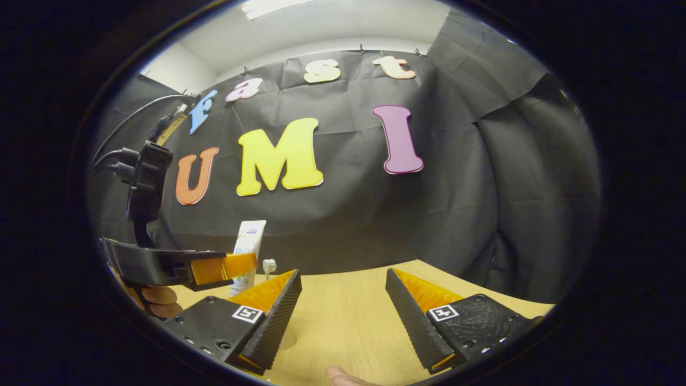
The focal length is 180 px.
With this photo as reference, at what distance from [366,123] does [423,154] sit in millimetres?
252

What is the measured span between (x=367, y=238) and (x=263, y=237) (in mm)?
371

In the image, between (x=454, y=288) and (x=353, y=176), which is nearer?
(x=454, y=288)

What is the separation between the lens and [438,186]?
22.52 inches

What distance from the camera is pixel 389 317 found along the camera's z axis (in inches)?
10.21

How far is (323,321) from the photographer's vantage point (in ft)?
0.88

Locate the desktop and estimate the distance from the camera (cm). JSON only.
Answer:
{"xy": [343, 316], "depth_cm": 28.6}

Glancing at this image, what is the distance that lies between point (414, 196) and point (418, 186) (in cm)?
4.5

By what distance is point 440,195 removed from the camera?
0.57 m

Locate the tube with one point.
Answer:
(248, 241)

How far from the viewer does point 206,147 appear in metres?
0.61

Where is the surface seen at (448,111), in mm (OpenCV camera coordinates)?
(452, -433, 558)

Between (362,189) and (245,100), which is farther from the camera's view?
(245,100)

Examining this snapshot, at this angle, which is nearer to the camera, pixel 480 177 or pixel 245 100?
pixel 480 177

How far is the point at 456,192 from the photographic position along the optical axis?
561mm

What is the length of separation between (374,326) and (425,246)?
435 millimetres

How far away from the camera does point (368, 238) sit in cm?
57.8

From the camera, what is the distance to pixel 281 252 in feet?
1.83

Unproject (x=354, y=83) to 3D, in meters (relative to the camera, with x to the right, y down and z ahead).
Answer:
(0.045, -0.638, 0.666)
